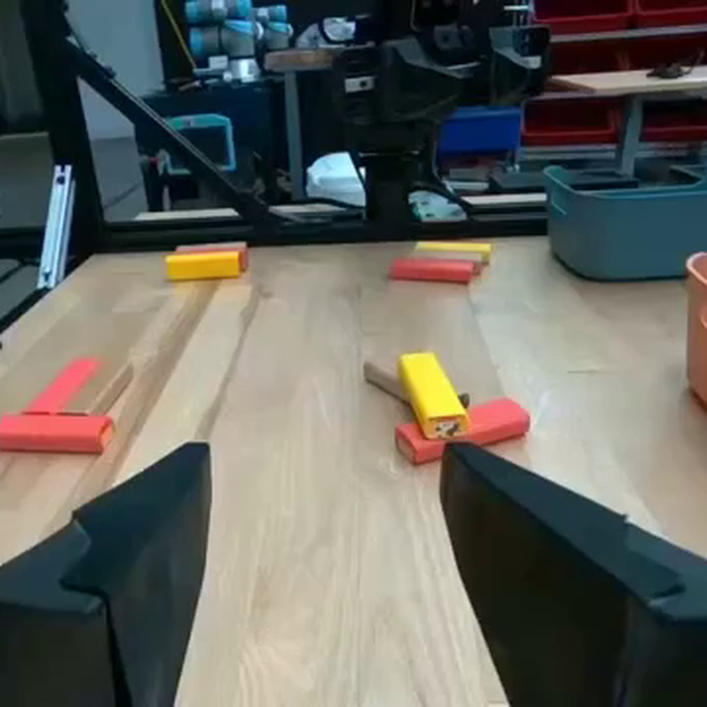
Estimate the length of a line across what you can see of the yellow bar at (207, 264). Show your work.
Actual span ≈ 7.3 cm
Edges: (168, 267), (238, 263)
Span in pixels = sqrt((238 - 168)^2 + (267 - 263)^2) = 70 px
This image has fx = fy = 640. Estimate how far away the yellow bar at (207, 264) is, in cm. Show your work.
Distance = focal length * actual span / span in pixels = 640 * 7.3 / 70 = 66.7 cm
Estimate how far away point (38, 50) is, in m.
0.656
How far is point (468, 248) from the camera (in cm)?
64.2
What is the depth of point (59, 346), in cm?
53.3
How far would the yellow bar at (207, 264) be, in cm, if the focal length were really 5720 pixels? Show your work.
Distance = focal length * actual span / span in pixels = 5720 * 7.3 / 70 = 596.5 cm
